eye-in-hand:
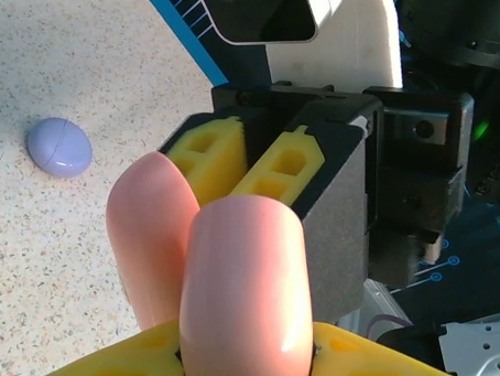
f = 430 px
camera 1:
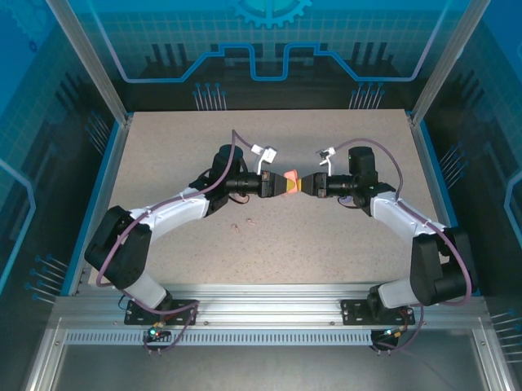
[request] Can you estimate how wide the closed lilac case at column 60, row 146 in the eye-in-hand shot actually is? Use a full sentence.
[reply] The true width of the closed lilac case at column 60, row 146 in the eye-in-hand shot is 4.8 cm.
